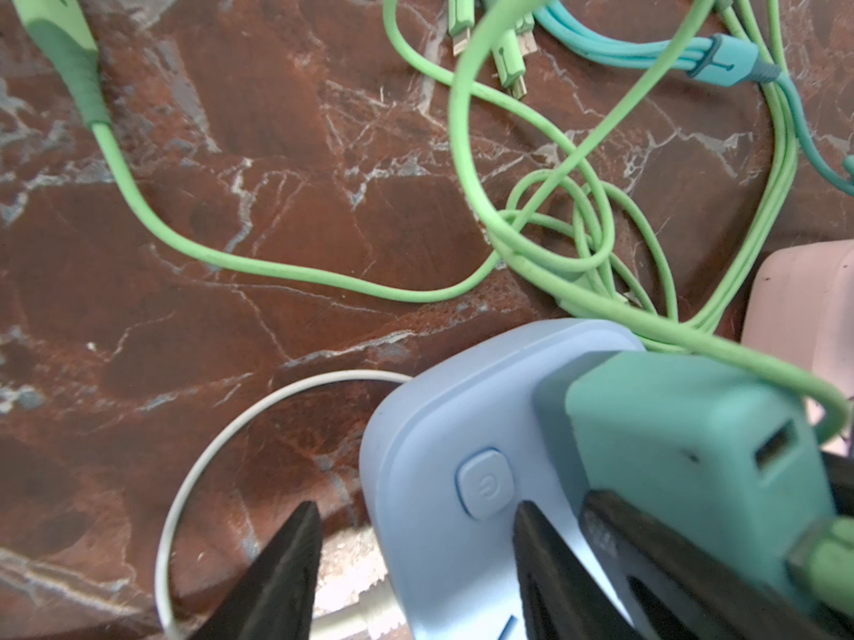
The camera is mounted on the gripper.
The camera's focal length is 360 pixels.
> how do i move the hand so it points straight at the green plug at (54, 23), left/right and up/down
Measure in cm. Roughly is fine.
It needs 8 centimetres left and 11 centimetres up.
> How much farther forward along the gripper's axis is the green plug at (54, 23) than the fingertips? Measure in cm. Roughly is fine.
Roughly 5 centimetres.
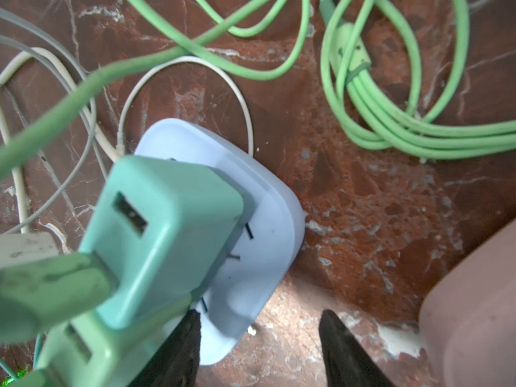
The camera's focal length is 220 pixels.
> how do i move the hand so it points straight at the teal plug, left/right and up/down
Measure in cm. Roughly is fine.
It needs 2 centimetres left and 6 centimetres up.
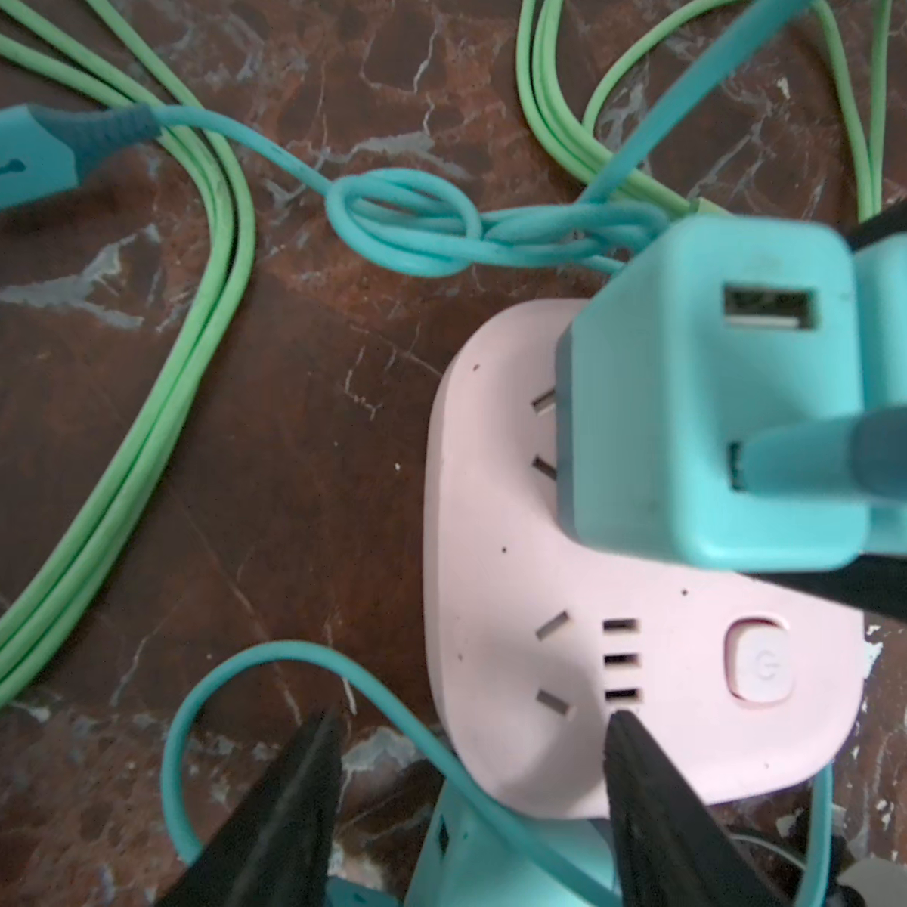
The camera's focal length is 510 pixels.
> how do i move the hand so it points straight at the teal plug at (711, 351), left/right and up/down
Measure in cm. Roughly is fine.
It needs 3 centimetres right and 7 centimetres up.
